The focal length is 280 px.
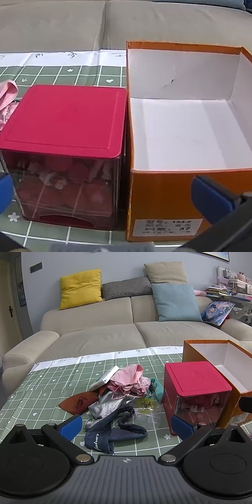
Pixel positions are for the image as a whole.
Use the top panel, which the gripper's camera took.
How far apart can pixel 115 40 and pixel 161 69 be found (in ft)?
1.173

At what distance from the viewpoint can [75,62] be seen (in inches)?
25.00

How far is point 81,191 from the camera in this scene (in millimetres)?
260

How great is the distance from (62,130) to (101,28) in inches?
27.94

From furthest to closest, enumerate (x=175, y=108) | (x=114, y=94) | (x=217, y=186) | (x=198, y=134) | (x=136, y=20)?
1. (x=136, y=20)
2. (x=175, y=108)
3. (x=198, y=134)
4. (x=114, y=94)
5. (x=217, y=186)

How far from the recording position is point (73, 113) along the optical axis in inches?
10.76

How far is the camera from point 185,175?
217 mm

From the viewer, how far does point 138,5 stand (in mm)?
1027

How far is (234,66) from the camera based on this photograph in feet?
1.531

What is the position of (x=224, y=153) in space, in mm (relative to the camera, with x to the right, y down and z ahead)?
(147, 42, 398)

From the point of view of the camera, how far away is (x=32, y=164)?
9.53 inches

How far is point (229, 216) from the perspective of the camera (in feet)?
0.275

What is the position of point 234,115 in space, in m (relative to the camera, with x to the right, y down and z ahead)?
(0.195, -0.018, 0.471)

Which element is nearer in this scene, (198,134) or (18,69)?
(198,134)

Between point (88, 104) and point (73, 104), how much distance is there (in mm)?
15

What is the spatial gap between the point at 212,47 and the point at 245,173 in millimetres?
291

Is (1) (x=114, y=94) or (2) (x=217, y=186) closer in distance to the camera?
(2) (x=217, y=186)

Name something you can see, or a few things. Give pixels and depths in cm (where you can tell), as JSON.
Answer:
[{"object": "red-lidded container", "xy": [63, 142], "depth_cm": 23.8}, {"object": "open orange box", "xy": [226, 179]}]
